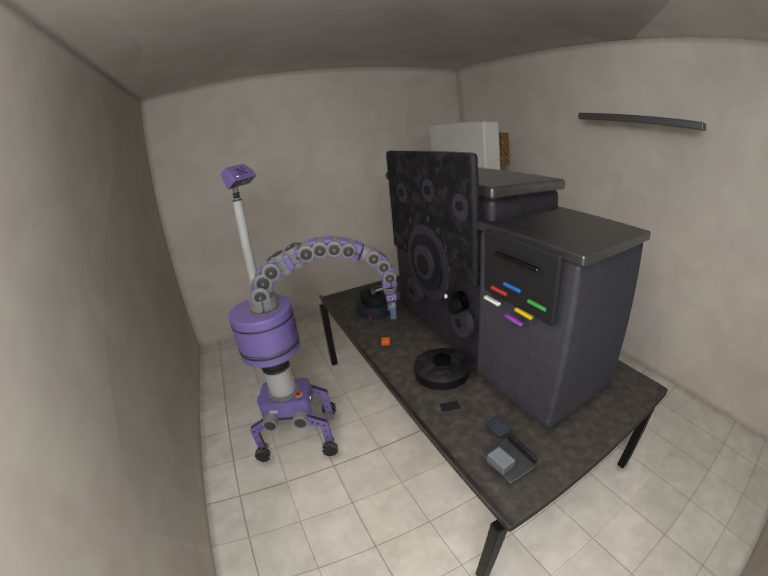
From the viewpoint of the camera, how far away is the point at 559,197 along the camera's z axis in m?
2.76

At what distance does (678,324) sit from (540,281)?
1.84 m

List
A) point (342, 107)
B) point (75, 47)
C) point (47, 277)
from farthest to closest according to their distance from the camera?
point (342, 107), point (75, 47), point (47, 277)

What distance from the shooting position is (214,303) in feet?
10.48

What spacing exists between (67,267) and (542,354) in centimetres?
177.3

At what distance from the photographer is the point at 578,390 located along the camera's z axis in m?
1.27

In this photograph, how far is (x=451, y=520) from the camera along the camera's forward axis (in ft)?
4.95

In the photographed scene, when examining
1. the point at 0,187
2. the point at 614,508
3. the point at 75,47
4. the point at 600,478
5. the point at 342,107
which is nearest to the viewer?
the point at 0,187

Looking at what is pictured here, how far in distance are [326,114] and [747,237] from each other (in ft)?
11.47

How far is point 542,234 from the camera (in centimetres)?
114.9

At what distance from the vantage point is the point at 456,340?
183.0 centimetres

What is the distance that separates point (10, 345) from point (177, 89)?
107.91 inches

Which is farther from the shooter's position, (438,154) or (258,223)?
(258,223)

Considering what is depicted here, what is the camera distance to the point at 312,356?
3.00 metres

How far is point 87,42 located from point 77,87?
21.9 centimetres

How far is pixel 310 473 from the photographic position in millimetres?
1868

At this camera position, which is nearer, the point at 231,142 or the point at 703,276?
the point at 703,276

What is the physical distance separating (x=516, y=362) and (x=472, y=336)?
13.26 inches

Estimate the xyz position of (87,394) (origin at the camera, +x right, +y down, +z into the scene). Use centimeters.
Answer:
(-98.7, 35.4, 85.9)

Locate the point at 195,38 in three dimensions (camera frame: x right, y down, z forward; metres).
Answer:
(-1.010, -1.337, 1.391)

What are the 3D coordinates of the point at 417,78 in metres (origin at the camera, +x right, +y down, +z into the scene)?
(0.350, -2.190, 3.272)

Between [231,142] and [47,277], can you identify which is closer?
[47,277]

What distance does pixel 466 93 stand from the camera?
11.144ft
